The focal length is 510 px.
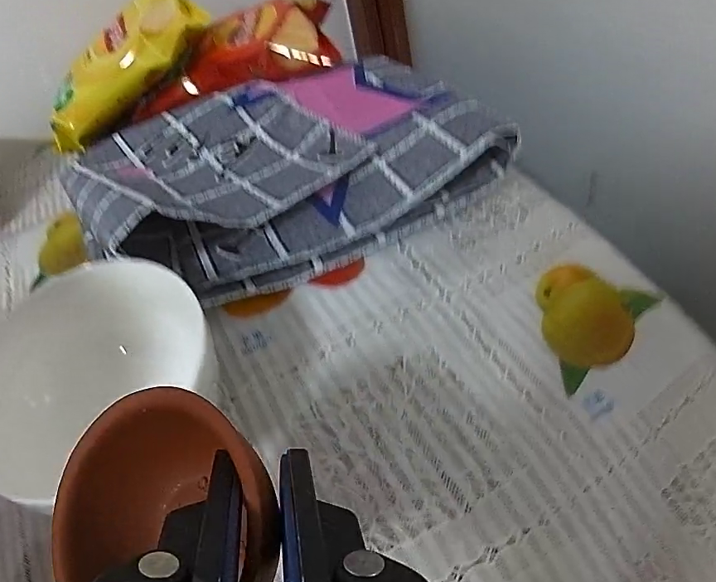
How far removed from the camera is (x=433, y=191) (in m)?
0.281

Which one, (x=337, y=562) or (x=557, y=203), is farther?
(x=557, y=203)

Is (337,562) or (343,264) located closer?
(337,562)

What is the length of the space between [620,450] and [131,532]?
0.194 meters

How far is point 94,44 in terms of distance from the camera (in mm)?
396

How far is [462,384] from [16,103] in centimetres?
52.4

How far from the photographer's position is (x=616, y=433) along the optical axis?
201 millimetres

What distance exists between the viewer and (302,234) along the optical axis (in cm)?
27.9

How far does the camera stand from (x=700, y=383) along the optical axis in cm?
20.9

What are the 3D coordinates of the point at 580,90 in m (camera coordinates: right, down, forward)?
(0.198, -0.172, 0.389)

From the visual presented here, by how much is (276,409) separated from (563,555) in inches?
5.57

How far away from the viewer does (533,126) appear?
1.533ft

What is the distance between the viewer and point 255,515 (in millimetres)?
96

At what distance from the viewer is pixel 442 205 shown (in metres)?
0.288

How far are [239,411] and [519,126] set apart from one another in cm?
40.8

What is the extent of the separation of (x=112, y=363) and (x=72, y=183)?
0.477 ft

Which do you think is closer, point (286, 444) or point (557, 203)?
point (286, 444)

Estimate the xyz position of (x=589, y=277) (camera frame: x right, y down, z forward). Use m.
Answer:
(0.127, -0.009, 0.259)

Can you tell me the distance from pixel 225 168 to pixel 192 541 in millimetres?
269

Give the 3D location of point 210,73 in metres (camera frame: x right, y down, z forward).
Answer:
(-0.118, -0.190, 0.399)

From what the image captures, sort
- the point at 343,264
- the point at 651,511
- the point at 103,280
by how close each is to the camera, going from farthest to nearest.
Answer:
the point at 343,264
the point at 103,280
the point at 651,511

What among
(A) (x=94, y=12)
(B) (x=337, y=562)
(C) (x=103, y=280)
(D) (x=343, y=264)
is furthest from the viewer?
(A) (x=94, y=12)

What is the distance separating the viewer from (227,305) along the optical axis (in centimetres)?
27.1
